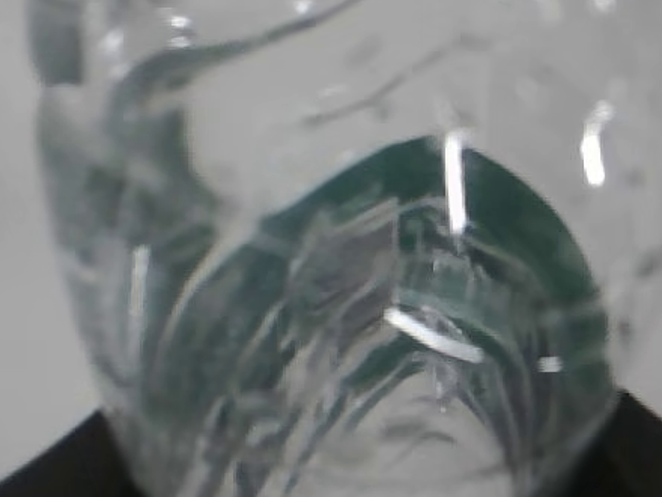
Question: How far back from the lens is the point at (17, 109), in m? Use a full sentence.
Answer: Along the camera's viewing axis, the point at (17, 109) is 0.346 meters out.

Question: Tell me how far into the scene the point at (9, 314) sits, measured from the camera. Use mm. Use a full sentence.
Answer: The point at (9, 314) is at a depth of 391 millimeters.

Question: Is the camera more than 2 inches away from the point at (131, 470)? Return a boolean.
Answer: True

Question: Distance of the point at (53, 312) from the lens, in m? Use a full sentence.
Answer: Seen from the camera, the point at (53, 312) lies at a depth of 0.414 meters.

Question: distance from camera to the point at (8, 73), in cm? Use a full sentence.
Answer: The distance from the camera to the point at (8, 73) is 33.6 centimeters.

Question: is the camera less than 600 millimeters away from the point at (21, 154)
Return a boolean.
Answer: True

